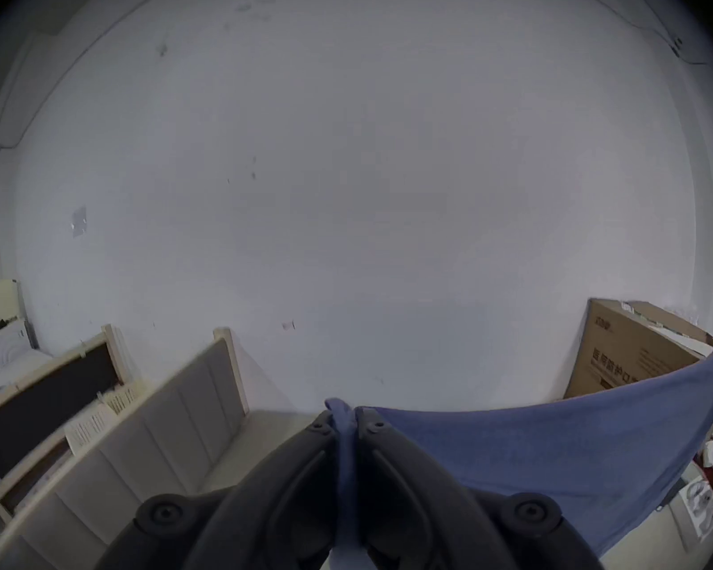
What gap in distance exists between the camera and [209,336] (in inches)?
37.65

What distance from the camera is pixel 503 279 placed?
2.682 ft

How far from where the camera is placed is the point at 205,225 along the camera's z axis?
858 mm

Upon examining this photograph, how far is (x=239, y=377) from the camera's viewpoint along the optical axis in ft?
3.163

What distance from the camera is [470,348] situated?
2.883ft

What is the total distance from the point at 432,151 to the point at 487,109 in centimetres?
28.5

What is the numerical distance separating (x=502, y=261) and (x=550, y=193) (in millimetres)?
341

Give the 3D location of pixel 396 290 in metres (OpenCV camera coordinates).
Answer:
(0.135, 0.017, 0.858)

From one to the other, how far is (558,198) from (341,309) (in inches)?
36.65

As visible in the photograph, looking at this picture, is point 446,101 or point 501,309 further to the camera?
point 501,309

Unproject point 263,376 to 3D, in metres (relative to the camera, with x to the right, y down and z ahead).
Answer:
(-0.390, 0.381, 0.973)

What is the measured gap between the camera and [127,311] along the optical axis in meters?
0.973

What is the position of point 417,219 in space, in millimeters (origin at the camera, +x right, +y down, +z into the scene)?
(198, -215, 803)

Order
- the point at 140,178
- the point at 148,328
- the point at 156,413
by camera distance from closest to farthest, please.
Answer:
the point at 156,413, the point at 140,178, the point at 148,328

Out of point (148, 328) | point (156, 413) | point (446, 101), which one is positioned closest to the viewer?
point (156, 413)

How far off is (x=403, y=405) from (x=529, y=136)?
45.71 inches

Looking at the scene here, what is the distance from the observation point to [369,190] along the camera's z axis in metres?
0.796

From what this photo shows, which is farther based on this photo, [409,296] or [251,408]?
[251,408]

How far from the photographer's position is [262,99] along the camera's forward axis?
2.427 feet

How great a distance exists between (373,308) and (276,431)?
2.033 ft

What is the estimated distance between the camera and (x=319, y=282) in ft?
2.868

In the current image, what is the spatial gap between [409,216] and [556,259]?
603 mm

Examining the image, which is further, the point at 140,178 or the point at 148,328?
the point at 148,328
